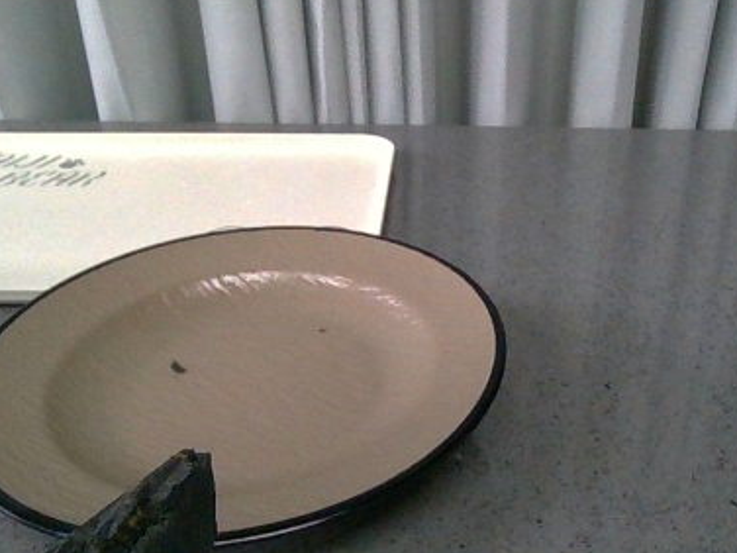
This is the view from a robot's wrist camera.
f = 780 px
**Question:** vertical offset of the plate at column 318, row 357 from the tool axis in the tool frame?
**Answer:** down: 0.140 meters

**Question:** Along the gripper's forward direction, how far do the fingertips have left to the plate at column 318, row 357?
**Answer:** 0.232 meters

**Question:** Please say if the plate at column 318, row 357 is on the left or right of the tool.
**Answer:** left

